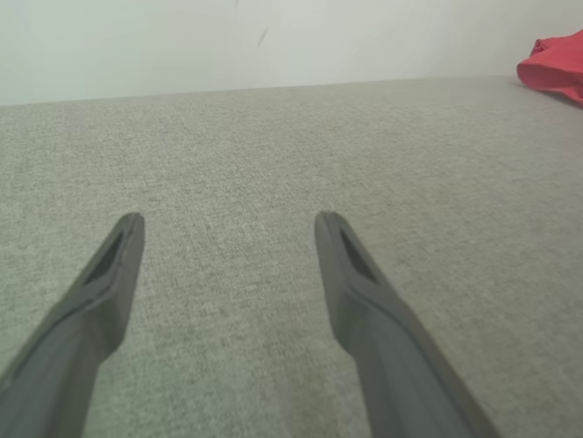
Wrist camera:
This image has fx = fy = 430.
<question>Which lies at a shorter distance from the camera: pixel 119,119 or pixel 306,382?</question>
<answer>Weighing pixel 119,119 against pixel 306,382 for camera distance, the nearer is pixel 306,382.</answer>
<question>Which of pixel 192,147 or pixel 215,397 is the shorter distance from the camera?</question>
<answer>Of pixel 192,147 and pixel 215,397, the lower depth value goes to pixel 215,397.</answer>
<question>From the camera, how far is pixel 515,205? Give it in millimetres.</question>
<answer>In camera coordinates, pixel 515,205 has a depth of 214 millimeters.</answer>
